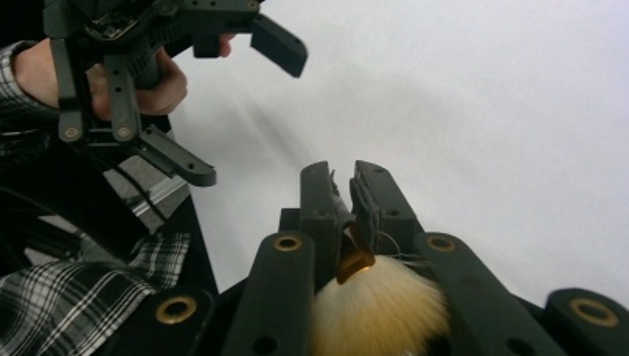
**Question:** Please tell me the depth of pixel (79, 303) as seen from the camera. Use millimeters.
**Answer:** 270 mm

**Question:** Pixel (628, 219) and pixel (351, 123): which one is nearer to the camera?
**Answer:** pixel (628, 219)

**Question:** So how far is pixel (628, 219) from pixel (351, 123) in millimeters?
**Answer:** 184 mm

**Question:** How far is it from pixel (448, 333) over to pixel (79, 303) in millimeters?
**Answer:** 310 mm

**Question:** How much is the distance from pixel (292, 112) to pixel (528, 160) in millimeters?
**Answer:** 196 mm

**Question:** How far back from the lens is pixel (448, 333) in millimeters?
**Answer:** 59 mm

